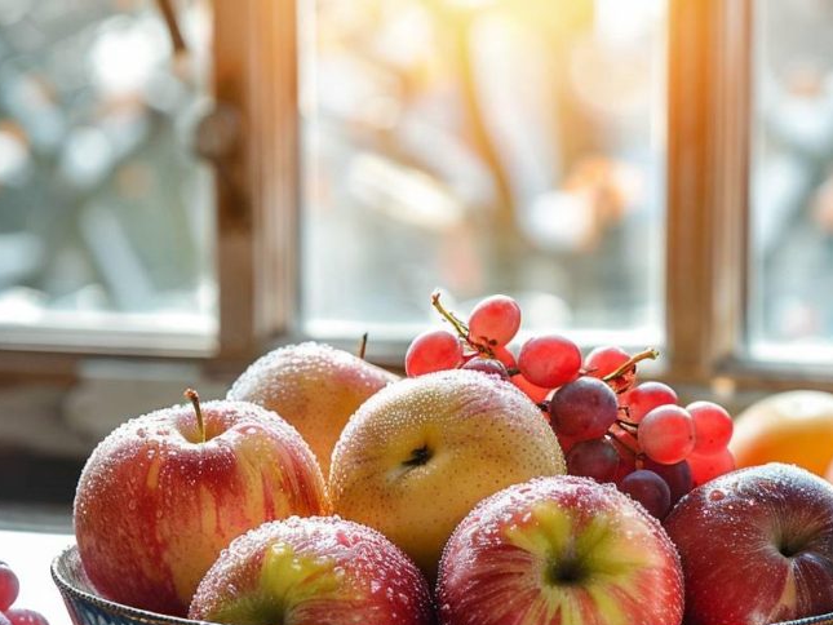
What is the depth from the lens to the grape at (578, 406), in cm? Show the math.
Edge pixels: (546, 410), (618, 410)
Real span parallel to the image plane ≈ 2.4 cm
Span in the image = 618 - 546 = 72 px
Focal length ≈ 3430 px
Depth = focal length × real span / span in the image = 3430 × 2.4 / 72 = 114.3 cm
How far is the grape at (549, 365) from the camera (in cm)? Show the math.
Edge pixels: (516, 362), (582, 362)
Real span parallel to the image plane ≈ 2.2 cm
Span in the image = 582 - 516 = 66 px
Depth = focal length × real span / span in the image = 3430 × 2.2 / 66 = 114.3 cm
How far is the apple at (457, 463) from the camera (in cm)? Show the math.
Edge pixels: (353, 521), (520, 390)
Real span parallel to the image plane ≈ 6.8 cm
Span in the image = √((520 - 353)² + (521 - 390)²) = 212 px
Depth = focal length × real span / span in the image = 3430 × 6.8 / 212 = 110.0 cm
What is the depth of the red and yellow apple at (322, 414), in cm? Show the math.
Edge pixels: (227, 394), (328, 472)
Real span parallel to the image plane ≈ 4.4 cm
Span in the image = √((328 - 227)² + (472 - 394)²) = 128 px
Depth = focal length × real span / span in the image = 3430 × 4.4 / 128 = 117.9 cm
